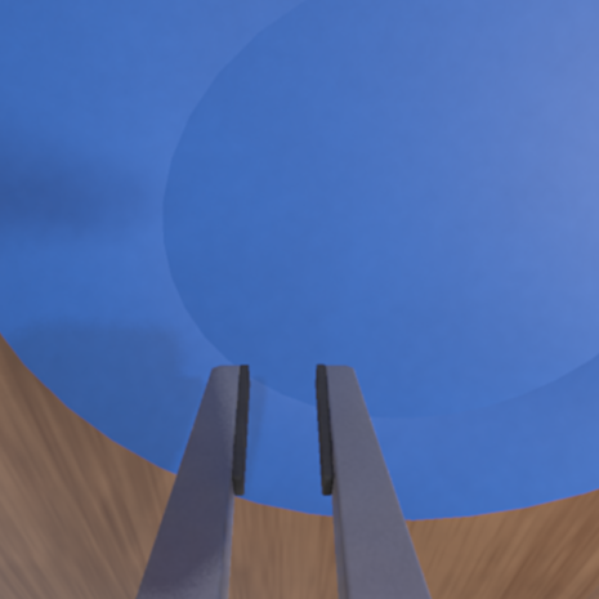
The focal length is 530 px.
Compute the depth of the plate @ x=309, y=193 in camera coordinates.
13.5 cm
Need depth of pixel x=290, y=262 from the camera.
14.8 cm
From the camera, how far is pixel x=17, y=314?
15.0 cm
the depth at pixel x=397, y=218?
13.9 cm
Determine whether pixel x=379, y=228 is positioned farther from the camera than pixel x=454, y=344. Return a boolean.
False
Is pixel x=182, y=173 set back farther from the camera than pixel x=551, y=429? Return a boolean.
False
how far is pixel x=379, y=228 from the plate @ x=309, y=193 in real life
2.1 cm
